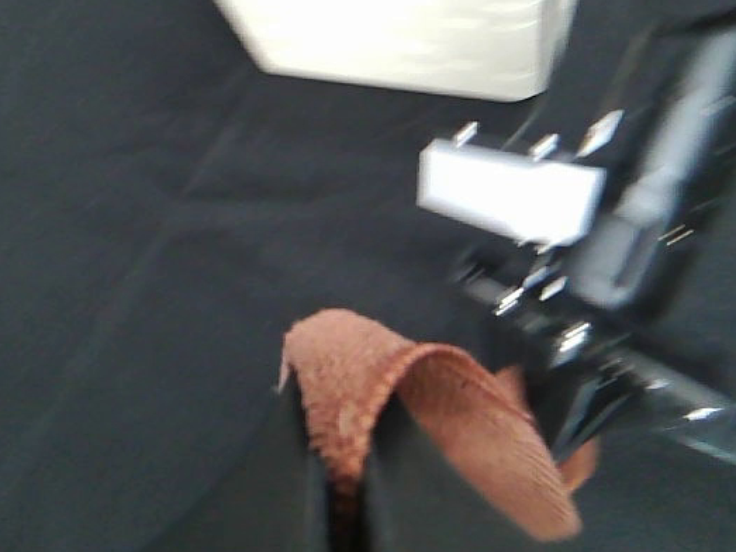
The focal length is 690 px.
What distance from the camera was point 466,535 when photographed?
0.070m

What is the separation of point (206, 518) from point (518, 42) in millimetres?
565

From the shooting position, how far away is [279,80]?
714 millimetres

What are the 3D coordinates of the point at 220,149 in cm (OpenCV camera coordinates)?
(-15.0, -12.7, 69.0)

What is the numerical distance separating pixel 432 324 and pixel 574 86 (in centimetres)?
26.0

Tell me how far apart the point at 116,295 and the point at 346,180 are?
24.5cm

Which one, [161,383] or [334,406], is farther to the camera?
[161,383]

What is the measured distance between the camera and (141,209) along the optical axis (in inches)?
27.10

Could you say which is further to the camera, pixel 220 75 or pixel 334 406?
pixel 220 75

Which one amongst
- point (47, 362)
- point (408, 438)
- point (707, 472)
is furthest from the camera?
point (47, 362)

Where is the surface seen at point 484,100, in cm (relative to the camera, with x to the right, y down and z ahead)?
(11.0, -16.5, 65.1)

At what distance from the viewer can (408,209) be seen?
0.618 meters

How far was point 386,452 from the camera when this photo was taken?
0.286 ft

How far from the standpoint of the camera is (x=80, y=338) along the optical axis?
2.125 feet

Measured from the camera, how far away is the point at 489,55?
59.8 centimetres

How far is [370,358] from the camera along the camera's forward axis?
109 millimetres

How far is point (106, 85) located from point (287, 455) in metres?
0.775

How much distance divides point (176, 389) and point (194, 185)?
0.201m

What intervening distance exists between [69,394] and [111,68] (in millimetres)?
376

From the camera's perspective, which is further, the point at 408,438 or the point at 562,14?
the point at 562,14

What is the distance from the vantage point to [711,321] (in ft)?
1.754

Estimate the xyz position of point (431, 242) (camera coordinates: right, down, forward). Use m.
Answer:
(0.054, -0.029, 0.601)

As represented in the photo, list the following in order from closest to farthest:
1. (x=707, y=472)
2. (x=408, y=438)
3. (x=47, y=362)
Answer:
(x=408, y=438)
(x=707, y=472)
(x=47, y=362)
